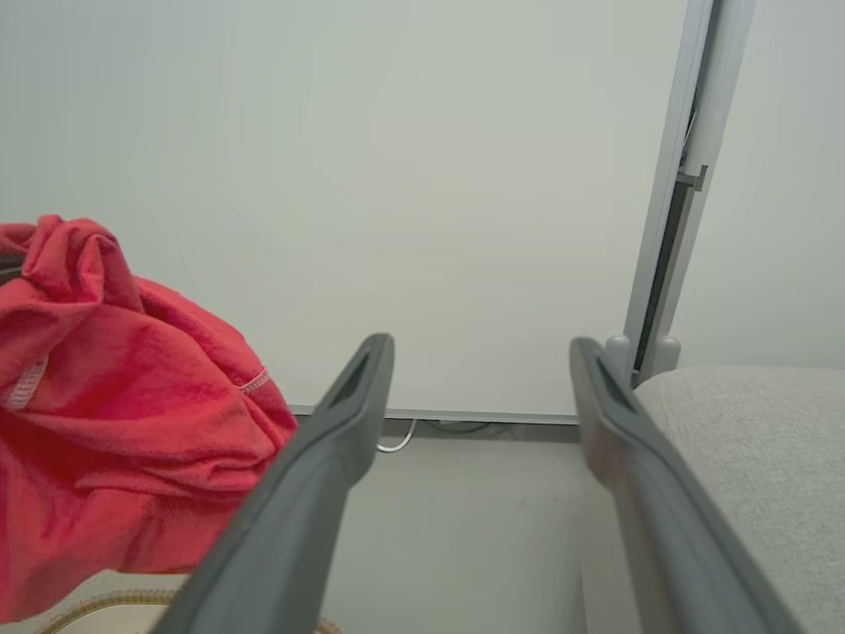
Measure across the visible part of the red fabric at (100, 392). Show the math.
Real size ≈ 14.4 cm
Edge pixels: (100, 226), (100, 570)
Size in the image = 570 - 226 = 344 px
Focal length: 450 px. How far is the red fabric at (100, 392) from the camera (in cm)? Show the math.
Distance from the camera = focal length * real size / size in the image = 450 * 14.4 / 344 = 18.8 cm
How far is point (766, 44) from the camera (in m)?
0.531
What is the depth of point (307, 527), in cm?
6.6
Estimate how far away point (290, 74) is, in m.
0.551
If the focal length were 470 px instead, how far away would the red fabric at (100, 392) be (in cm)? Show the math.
Distance from the camera = focal length * real size / size in the image = 470 * 14.4 / 344 = 19.7 cm
